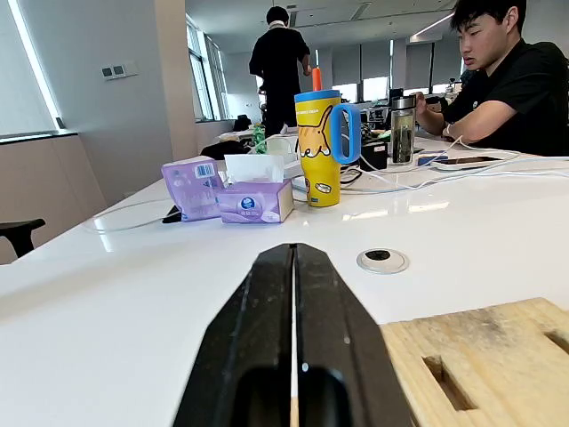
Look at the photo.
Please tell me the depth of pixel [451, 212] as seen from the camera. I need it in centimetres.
43.6
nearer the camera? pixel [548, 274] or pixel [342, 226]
pixel [548, 274]
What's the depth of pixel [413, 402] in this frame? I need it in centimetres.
14.9
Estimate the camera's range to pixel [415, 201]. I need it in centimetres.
49.9
